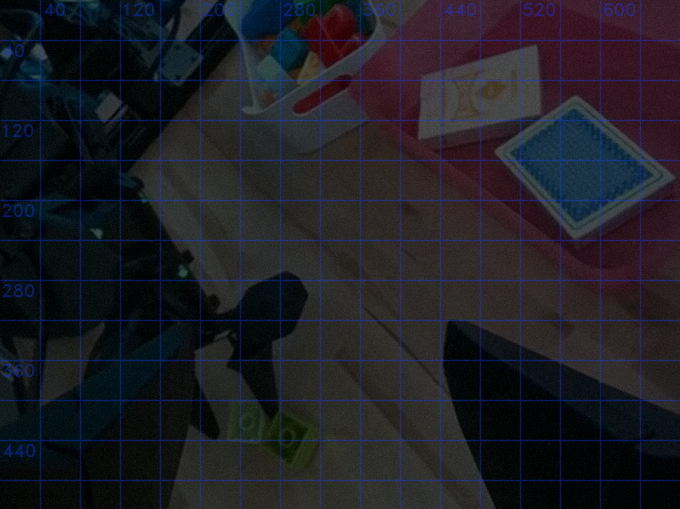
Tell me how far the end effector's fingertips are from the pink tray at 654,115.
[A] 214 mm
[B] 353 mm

[B]

